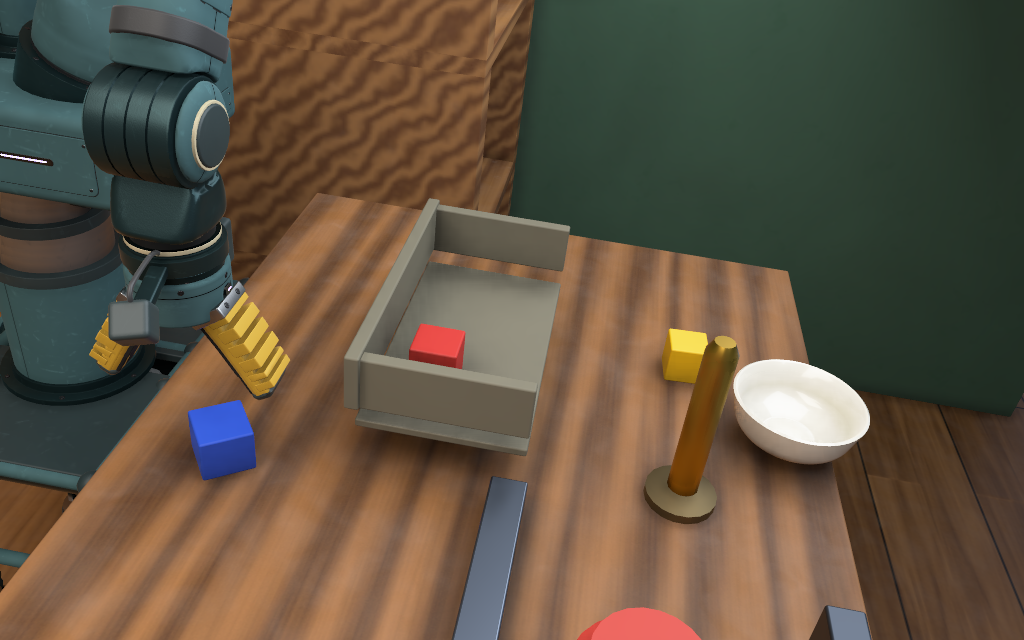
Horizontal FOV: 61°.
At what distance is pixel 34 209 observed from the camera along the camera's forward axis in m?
1.029

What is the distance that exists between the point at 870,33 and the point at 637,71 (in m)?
0.469

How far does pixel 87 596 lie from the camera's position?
58.9 cm

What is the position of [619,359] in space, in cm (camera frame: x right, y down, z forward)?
(10.9, 4.0, 88.2)

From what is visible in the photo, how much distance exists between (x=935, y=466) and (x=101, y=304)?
1.782 metres

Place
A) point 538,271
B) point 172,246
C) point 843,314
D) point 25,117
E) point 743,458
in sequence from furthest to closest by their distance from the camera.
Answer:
1. point 843,314
2. point 538,271
3. point 25,117
4. point 743,458
5. point 172,246

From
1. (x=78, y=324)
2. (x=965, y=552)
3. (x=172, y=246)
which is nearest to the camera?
(x=172, y=246)

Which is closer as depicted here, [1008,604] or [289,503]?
[289,503]

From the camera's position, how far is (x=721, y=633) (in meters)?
0.619

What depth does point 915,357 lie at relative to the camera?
7.038ft

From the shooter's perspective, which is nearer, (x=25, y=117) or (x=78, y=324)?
(x=25, y=117)

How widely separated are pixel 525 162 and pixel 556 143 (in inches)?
3.42

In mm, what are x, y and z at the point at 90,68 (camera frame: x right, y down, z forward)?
(-421, -251, 870)

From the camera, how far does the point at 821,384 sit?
2.687ft

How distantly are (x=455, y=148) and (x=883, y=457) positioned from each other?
128.9 cm

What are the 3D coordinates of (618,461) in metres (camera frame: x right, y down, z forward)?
(0.092, 0.123, 0.756)

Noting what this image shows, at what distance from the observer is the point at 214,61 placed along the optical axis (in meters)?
0.543

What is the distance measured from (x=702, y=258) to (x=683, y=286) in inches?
3.15

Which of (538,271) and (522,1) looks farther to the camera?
(522,1)

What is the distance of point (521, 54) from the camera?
1.834 metres

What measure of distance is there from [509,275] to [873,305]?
4.814ft

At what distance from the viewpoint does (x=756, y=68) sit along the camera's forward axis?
5.993 feet

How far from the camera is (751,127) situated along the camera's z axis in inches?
74.65
